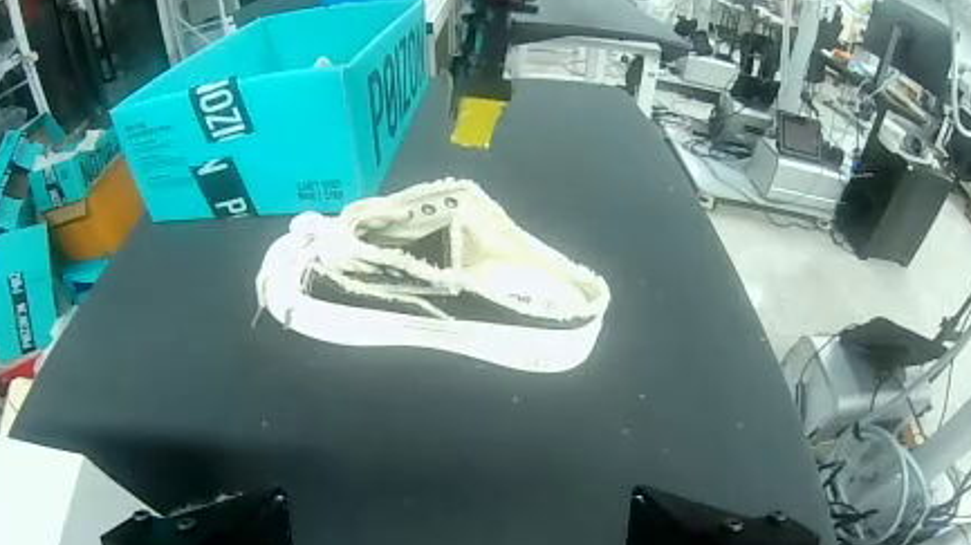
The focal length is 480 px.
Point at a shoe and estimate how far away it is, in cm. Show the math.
Position in the image: (436, 236)
Endpoints: (424, 347), (448, 180)
Size in pixels = √((448 − 424)² + (347 − 180)²) = 169 px
Actual size ≈ 11.8 cm
Depth = focal length × actual size / size in pixels = 480 × 11.8 / 169 = 33.5 cm
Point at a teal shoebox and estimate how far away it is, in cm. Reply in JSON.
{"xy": [283, 119], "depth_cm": 38.9}
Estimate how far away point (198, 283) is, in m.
0.406
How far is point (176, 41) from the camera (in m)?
2.655
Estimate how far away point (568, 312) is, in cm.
31.0
